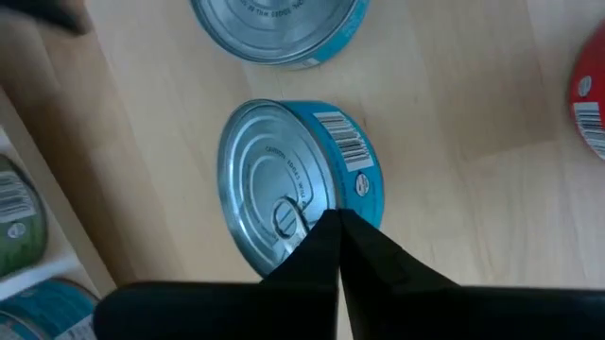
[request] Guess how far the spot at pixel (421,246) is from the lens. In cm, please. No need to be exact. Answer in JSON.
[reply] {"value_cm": 17}
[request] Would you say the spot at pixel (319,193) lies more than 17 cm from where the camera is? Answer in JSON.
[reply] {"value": false}
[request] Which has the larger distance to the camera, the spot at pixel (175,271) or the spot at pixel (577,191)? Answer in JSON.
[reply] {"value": "spot at pixel (175,271)"}
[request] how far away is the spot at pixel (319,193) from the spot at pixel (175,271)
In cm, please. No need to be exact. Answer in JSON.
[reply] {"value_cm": 16}
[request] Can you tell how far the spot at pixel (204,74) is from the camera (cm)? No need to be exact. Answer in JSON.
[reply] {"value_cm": 19}
